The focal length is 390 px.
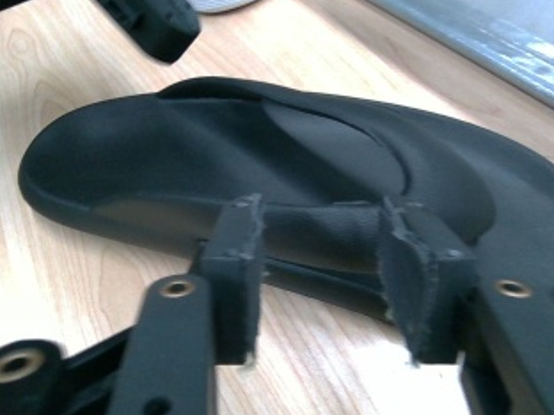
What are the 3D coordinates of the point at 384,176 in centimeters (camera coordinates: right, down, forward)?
(4.4, -1.3, 15.8)

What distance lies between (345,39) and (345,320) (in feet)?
0.67

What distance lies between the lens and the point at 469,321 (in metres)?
0.07

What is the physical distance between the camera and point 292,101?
0.18m

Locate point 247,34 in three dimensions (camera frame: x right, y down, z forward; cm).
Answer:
(-2.2, -13.3, 29.5)

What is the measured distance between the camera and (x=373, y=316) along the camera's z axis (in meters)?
0.16

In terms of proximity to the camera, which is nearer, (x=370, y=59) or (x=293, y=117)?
(x=293, y=117)

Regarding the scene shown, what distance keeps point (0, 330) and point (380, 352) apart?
0.18 m

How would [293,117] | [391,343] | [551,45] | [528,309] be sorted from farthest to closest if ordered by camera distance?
[551,45]
[293,117]
[391,343]
[528,309]

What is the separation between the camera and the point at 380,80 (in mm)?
246

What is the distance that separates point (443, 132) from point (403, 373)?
0.377ft

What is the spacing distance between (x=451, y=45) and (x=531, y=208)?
140mm

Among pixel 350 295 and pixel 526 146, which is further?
pixel 526 146

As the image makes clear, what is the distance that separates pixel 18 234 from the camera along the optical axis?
0.714ft

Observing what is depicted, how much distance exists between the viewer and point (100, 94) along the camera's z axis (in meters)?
0.28

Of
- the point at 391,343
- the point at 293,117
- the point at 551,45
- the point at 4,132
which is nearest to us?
the point at 391,343

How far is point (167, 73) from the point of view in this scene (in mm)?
281

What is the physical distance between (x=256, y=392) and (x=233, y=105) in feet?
0.43

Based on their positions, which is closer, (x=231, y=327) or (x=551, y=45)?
(x=231, y=327)

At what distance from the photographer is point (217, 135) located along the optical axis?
0.632ft

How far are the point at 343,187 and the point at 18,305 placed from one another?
16.8 centimetres

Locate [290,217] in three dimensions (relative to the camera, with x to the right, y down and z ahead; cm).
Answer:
(0.4, 0.3, 12.6)

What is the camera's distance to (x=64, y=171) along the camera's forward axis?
207 millimetres
